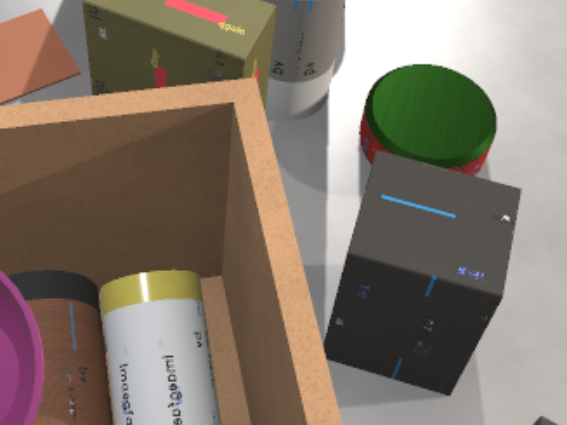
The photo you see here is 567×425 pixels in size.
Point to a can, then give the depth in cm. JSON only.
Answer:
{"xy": [429, 118], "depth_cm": 66.4}

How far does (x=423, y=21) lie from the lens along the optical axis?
75.8cm

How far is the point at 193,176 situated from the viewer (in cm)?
53.1

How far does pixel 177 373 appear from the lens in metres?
0.509

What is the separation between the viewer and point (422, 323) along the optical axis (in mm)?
541

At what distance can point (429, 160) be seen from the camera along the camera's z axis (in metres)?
0.647

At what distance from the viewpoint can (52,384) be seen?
467 mm

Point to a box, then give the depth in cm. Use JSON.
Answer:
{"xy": [422, 273], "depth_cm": 50.3}
